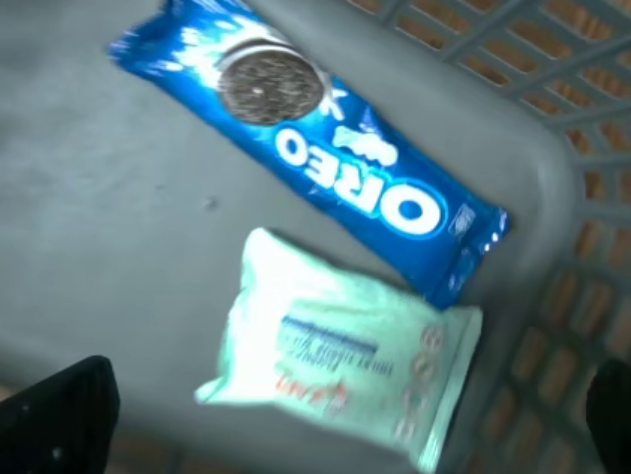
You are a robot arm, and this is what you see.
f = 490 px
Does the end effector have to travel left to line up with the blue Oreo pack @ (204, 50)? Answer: Yep.
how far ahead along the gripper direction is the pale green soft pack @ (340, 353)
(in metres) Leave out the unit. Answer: 0.108
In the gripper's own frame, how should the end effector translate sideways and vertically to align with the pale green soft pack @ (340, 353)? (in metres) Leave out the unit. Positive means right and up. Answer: (-0.004, -0.089)
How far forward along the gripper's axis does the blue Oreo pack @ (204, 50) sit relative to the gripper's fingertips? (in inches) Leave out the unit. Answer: 5.9
